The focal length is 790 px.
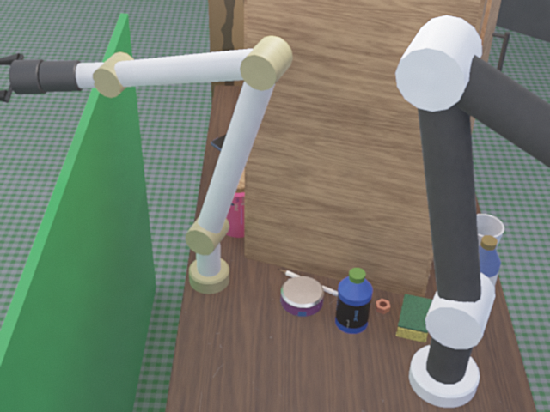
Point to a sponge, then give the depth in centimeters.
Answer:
(413, 318), 151.3 centimeters

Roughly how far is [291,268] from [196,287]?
0.206 metres

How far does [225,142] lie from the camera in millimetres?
1363

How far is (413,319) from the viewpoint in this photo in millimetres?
1510

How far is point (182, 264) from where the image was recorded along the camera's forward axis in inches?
112.07

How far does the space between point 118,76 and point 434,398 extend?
81.8cm

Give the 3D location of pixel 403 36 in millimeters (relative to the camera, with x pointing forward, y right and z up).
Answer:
(1260, 204, 270)

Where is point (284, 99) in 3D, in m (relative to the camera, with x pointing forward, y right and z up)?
(1.402, 0.017, 0.188)

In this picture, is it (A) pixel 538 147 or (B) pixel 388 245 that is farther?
(B) pixel 388 245

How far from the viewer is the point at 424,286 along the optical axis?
1578mm

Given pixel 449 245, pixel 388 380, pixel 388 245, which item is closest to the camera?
pixel 449 245

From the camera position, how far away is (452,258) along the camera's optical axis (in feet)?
3.990

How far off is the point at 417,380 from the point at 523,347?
1320 millimetres

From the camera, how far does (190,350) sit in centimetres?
148.2

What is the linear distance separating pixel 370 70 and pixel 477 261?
0.357 m

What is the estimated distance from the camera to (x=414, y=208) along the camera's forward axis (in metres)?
1.462

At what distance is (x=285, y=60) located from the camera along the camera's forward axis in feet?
4.073

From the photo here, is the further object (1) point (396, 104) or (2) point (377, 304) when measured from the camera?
(2) point (377, 304)
